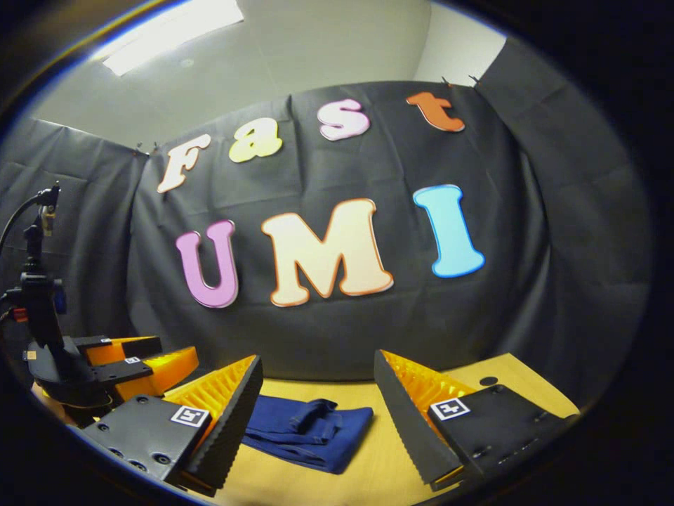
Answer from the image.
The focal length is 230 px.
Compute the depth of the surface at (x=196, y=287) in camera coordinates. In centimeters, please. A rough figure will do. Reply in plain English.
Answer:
Relative to the camera, the surface at (x=196, y=287) sits at a depth of 66 cm.
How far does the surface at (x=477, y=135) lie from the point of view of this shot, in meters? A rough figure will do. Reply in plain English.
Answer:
The surface at (x=477, y=135) has a depth from the camera of 0.63 m.
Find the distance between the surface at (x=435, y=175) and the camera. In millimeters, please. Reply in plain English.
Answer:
The depth of the surface at (x=435, y=175) is 634 mm.
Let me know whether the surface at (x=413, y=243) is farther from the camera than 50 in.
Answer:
nope
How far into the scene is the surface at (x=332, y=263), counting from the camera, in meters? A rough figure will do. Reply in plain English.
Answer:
The camera sees the surface at (x=332, y=263) at a depth of 0.63 m.
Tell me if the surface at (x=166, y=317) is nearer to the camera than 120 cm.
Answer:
yep
